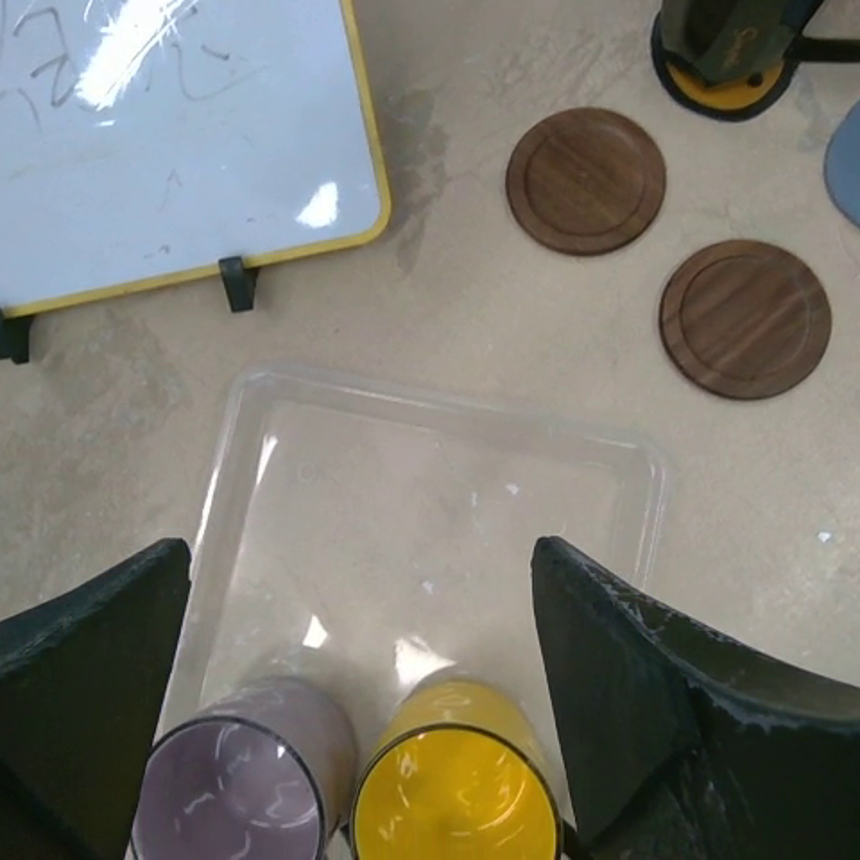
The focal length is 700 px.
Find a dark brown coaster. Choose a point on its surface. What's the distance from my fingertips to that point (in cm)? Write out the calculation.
Where the fingertips would meet: pixel (359, 553), depth ≈ 14.8 cm
Dark brown coaster: pixel (586, 183), depth ≈ 39.9 cm
Forward = object depth − fingertip depth = 39.9 − 14.8 = 25.1 cm
Right of the fingertips ≈ 11.7 cm
Down from the fingertips ≈ -17.0 cm
Total distance = √(forward² + right² + down²) = √(25.1² + 11.7² + (-17.0)²) = 32.5 cm
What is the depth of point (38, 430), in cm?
42.7
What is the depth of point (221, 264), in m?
0.39
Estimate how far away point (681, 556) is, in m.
0.37
